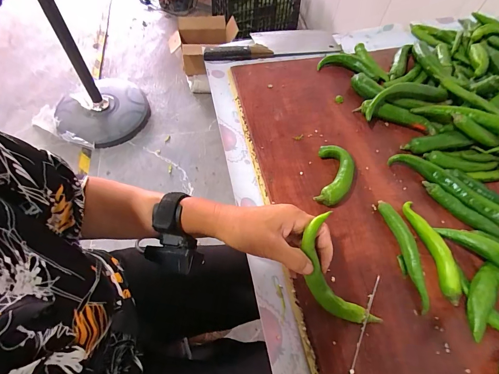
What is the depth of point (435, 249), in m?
0.365
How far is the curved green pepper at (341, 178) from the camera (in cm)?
42.5
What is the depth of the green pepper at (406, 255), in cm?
37.4
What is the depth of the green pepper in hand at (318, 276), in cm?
31.8
